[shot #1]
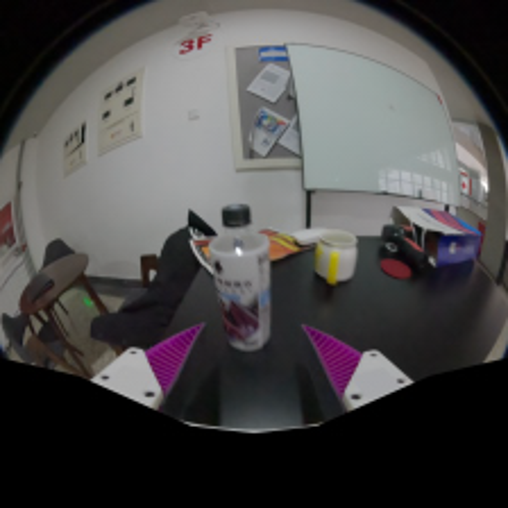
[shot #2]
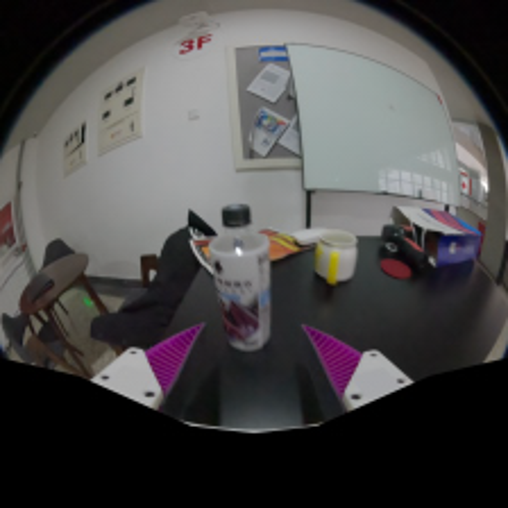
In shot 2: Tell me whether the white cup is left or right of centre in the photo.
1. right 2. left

1

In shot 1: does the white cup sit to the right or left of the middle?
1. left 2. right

2

